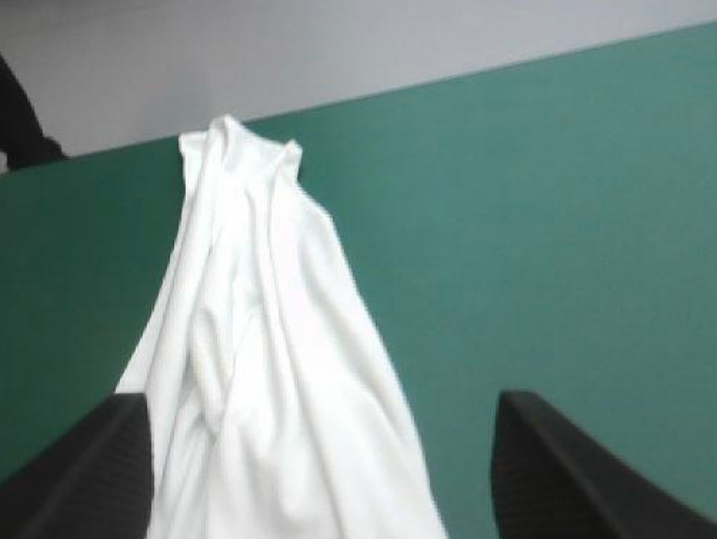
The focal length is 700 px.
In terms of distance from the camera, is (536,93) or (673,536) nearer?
(673,536)

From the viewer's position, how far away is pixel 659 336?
52.5 cm

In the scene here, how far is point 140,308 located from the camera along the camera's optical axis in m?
0.589

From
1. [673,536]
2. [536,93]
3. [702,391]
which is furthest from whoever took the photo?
[536,93]

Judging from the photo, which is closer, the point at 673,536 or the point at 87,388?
the point at 673,536

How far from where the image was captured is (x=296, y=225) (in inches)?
24.11

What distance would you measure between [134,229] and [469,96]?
0.348 metres

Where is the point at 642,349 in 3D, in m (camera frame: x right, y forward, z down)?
(0.201, 0.520, 0.057)

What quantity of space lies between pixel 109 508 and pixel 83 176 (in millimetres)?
653

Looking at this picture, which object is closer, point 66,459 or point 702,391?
point 66,459

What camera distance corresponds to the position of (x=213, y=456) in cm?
49.0

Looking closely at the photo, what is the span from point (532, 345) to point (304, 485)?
0.194 m

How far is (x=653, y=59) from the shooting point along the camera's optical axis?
0.701m

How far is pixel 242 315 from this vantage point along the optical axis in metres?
0.561

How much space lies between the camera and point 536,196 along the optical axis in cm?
61.7

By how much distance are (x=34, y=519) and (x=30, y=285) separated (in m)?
0.599

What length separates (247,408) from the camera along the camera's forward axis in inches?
20.17

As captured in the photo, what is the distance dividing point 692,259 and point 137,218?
471 millimetres

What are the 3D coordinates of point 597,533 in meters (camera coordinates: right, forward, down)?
(0.027, 0.083, 0.030)

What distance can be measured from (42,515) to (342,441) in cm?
42.6

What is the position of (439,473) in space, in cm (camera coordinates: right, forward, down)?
(5.4, 48.2, 13.7)

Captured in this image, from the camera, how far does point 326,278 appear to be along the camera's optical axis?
572mm

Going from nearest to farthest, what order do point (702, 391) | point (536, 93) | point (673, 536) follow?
point (673, 536)
point (702, 391)
point (536, 93)
